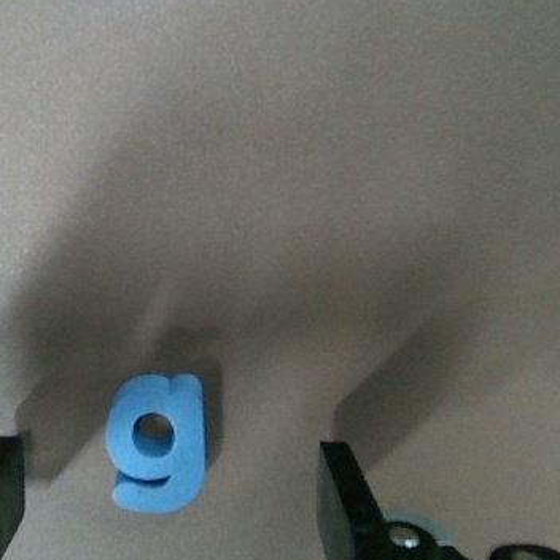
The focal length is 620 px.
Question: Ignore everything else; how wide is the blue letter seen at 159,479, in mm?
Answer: 23 mm

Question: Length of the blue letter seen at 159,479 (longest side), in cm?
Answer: 3.4 cm

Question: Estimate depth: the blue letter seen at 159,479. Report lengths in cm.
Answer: 15.0 cm

